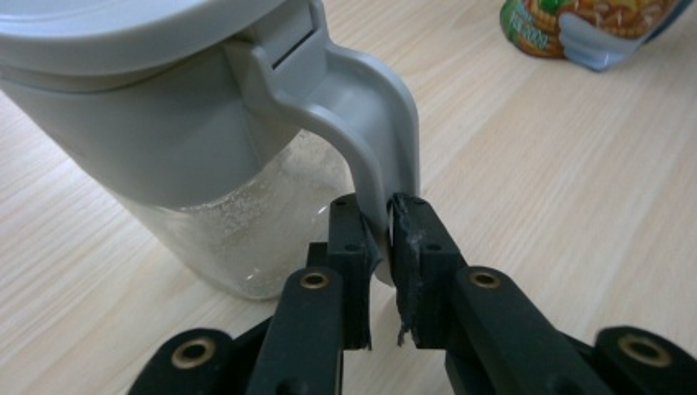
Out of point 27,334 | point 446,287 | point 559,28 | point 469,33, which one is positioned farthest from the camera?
point 469,33

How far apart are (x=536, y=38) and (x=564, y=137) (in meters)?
0.073

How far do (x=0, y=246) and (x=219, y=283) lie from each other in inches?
5.03

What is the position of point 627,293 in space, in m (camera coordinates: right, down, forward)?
(0.104, 0.036, 0.132)

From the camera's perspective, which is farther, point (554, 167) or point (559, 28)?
point (559, 28)

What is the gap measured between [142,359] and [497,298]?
136 mm

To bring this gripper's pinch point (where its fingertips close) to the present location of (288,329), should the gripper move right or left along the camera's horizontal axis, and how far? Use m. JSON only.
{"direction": "left", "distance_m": 0.019}

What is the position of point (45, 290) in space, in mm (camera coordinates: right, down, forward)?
(-136, 41, 158)

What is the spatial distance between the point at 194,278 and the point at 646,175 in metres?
0.209

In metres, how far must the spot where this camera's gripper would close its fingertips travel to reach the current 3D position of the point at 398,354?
0.052

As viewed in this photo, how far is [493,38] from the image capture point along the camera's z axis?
0.785ft

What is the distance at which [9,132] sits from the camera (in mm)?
232

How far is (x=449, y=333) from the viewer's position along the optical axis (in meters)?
0.076

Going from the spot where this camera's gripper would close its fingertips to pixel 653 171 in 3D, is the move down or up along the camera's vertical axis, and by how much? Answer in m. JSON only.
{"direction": "up", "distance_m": 0.019}

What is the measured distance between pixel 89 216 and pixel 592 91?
11.00 inches

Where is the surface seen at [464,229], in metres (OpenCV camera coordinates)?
(0.050, 0.014, 0.155)

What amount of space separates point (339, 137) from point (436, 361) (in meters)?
0.091

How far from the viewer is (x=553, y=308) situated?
0.132 metres

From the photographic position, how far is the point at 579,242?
14.6cm

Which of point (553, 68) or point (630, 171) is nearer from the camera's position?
point (630, 171)

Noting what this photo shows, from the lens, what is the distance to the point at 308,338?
5.6cm

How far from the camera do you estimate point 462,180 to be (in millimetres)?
171

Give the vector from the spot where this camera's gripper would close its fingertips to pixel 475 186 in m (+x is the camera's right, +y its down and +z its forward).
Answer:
(0.050, -0.013, 0.055)

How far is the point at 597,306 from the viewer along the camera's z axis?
0.428 feet

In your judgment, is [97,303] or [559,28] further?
[559,28]

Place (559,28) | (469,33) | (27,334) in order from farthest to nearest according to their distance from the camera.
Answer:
(469,33), (559,28), (27,334)

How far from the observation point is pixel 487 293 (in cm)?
6.5
